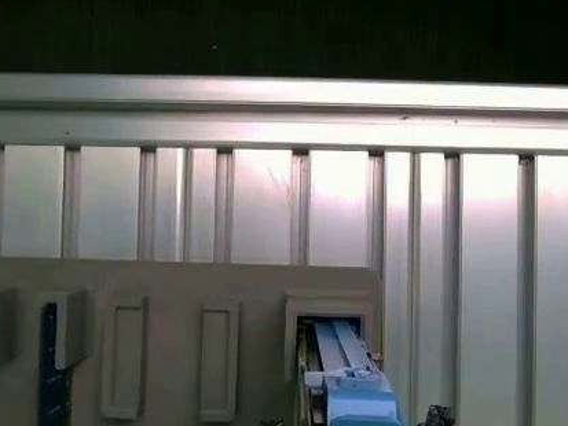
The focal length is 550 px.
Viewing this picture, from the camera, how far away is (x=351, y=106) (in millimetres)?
281

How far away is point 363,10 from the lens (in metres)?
1.07

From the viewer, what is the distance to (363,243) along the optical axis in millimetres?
280

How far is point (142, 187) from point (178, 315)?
69mm

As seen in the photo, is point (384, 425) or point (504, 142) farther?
point (504, 142)

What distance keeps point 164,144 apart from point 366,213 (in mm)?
111

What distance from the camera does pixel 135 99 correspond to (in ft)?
0.94

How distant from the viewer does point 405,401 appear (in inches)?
10.85

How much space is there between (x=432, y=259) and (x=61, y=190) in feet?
0.64

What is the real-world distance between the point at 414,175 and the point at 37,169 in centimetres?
19.5

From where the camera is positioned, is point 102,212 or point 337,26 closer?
point 102,212

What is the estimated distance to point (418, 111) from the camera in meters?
0.28

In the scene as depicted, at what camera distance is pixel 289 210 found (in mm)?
283

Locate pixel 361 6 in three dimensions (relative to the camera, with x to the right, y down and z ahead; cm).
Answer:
(15.4, -41.0, 106.8)

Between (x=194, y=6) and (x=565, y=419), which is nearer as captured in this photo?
(x=565, y=419)

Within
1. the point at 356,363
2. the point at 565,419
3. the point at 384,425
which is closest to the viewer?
the point at 384,425

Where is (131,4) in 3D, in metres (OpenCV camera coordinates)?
(-0.301, -0.413, 1.092)

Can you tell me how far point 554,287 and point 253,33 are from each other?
91.3 centimetres

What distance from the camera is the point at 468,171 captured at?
11.01 inches

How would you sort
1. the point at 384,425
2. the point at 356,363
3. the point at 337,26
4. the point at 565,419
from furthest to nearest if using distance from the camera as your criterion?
the point at 337,26
the point at 565,419
the point at 356,363
the point at 384,425

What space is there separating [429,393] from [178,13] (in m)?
0.99

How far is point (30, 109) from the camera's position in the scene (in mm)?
290

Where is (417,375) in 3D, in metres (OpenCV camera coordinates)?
(0.069, 0.084, 0.277)
